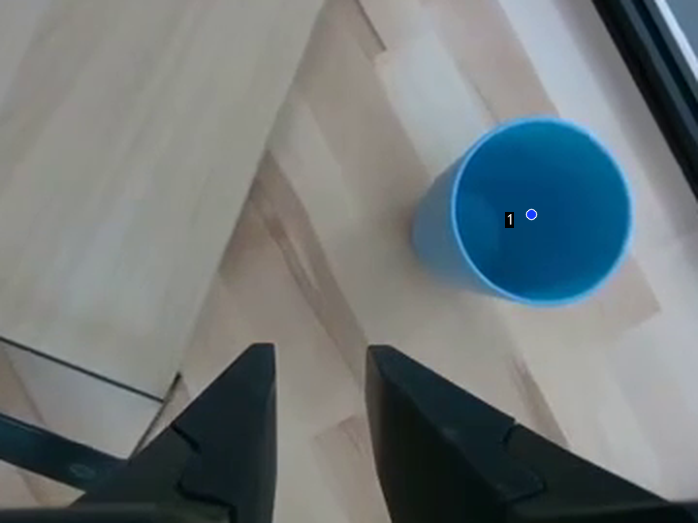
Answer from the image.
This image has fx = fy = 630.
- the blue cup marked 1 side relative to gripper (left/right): Right
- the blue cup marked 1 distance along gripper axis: 22 cm
